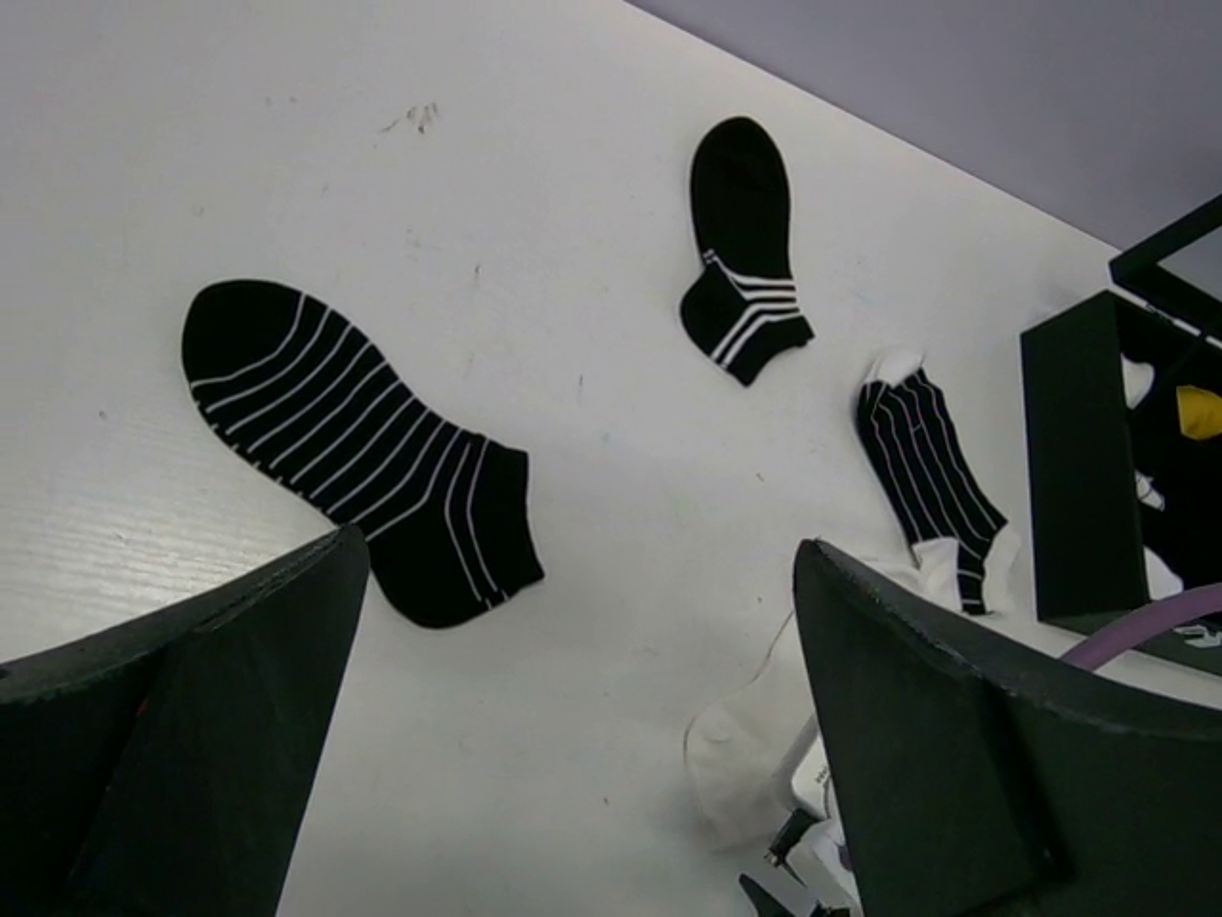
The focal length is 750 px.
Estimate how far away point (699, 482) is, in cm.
44.5
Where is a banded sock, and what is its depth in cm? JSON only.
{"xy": [739, 314], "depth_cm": 48.7}
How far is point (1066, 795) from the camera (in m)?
0.061
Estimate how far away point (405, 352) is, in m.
0.396
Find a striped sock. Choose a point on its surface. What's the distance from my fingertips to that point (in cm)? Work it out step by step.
Where the fingertips would meet: pixel (578, 552), depth ≈ 14.9 cm
Striped sock: pixel (298, 392), depth ≈ 35.9 cm
Ahead = object depth − fingertip depth = 35.9 − 14.9 = 21.0 cm
Right of the fingertips ≈ -14.3 cm
Down from the fingertips ≈ -5.2 cm
Straight-line distance = √(ahead² + right² + down²) = √(21.0² + (-14.3)² + (-5.2)²) = 25.9 cm
